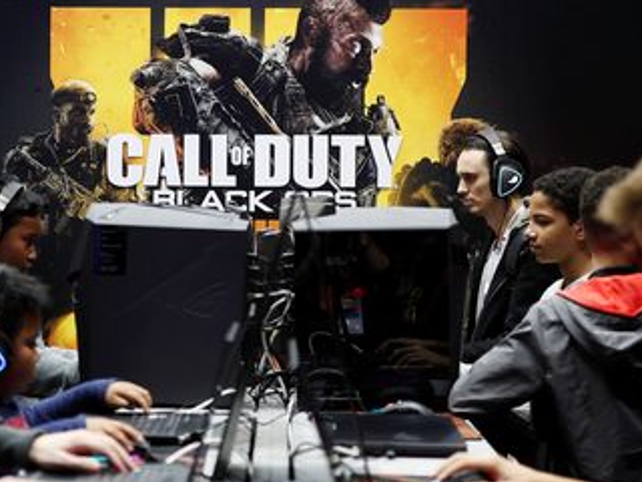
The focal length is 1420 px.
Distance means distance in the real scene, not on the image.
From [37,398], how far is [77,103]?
216cm

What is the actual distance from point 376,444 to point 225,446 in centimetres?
41

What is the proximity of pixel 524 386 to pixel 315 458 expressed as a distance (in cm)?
83

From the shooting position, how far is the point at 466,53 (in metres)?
5.73

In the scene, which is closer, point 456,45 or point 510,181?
point 510,181

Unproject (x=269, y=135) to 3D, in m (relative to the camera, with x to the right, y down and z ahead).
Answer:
(-0.21, -0.43, 5.76)

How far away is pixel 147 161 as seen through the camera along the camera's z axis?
18.9 ft

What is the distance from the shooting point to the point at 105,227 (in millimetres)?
3060

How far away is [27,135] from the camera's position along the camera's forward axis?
226 inches

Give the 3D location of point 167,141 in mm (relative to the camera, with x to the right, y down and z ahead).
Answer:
(-622, -404, 5751)

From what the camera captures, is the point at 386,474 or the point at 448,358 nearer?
the point at 386,474

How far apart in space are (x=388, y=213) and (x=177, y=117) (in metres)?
3.00

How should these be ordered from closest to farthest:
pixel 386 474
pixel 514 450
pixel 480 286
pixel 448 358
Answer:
pixel 386 474 → pixel 448 358 → pixel 514 450 → pixel 480 286

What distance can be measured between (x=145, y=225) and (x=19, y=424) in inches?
20.7

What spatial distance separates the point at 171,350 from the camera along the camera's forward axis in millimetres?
3121

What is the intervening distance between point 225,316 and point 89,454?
76cm

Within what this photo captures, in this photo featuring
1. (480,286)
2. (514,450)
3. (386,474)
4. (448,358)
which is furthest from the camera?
(480,286)

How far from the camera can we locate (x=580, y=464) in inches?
131

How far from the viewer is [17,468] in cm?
239

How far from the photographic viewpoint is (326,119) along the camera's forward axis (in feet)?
18.9

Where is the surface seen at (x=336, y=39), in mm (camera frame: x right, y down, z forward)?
(58, -807, 5748)

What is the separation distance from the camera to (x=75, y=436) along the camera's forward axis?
2.38 meters

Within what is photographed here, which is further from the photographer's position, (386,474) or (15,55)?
(15,55)
